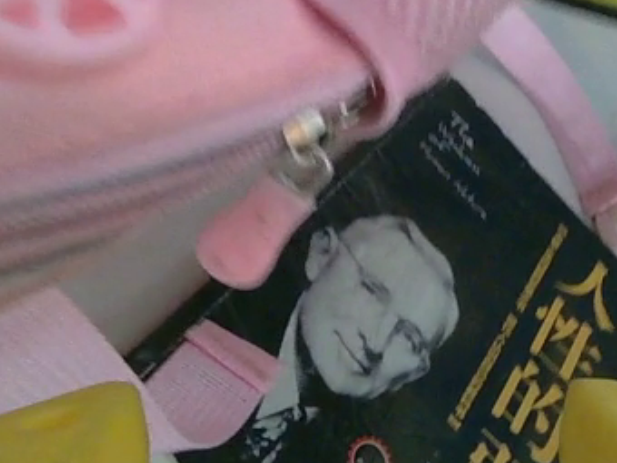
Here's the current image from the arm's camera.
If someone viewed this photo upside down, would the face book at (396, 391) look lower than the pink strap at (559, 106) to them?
no
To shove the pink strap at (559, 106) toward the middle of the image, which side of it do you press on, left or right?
right
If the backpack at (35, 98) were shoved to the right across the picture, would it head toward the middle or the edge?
the middle
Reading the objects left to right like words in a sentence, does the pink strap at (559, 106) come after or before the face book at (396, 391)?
after
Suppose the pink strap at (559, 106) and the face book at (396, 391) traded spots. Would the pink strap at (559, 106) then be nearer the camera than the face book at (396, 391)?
yes
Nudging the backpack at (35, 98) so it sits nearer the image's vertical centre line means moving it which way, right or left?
right
